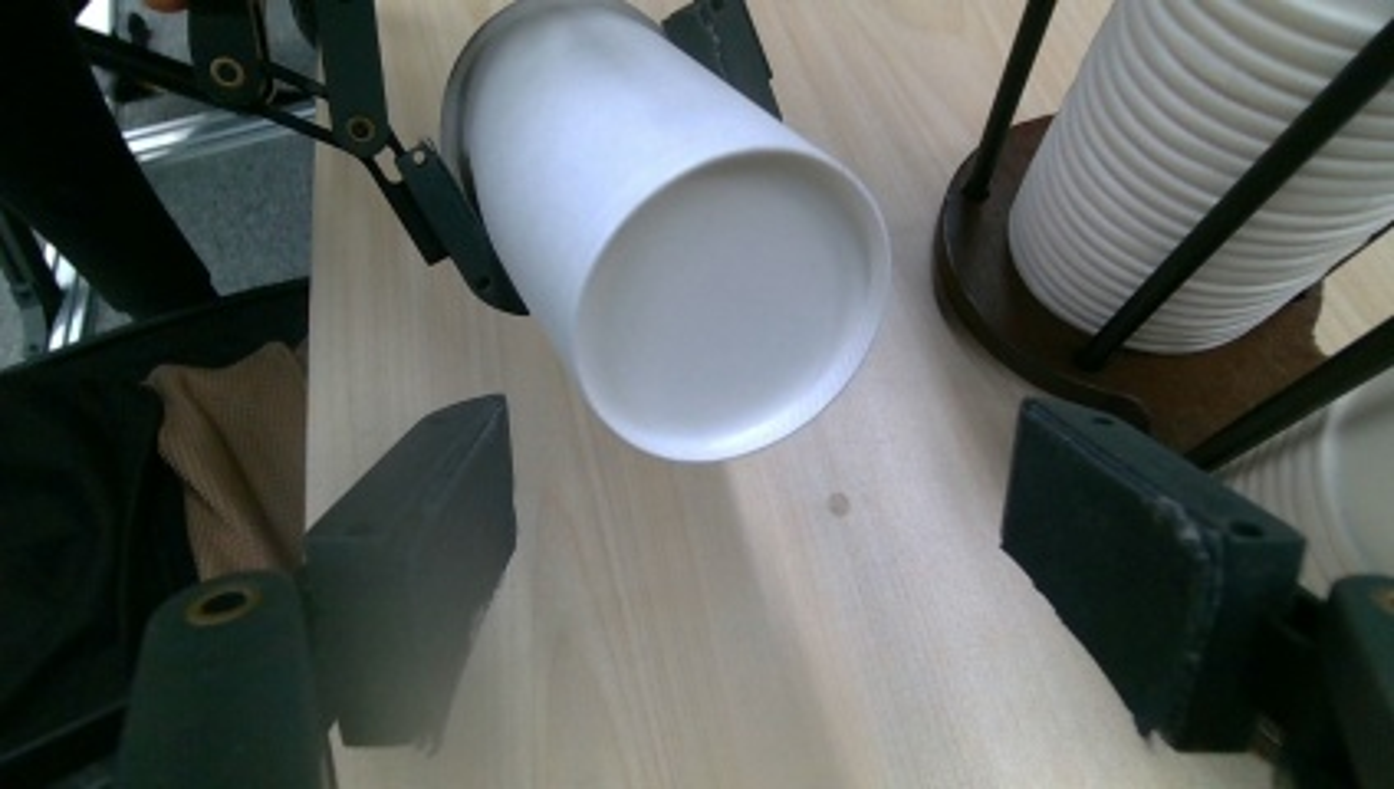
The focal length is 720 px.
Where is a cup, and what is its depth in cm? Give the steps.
Location: (688, 231)
Edges: (556, 346), (742, 100)
Apparent size = sqrt((742 - 556)**2 + (346 - 100)**2) = 308 px
Actual size ~ 4.7 cm
Depth = focal length * actual size / apparent size = 720 * 4.7 / 308 = 11.0 cm
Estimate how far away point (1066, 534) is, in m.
0.08
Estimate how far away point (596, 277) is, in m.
0.10
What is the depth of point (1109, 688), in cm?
17.3
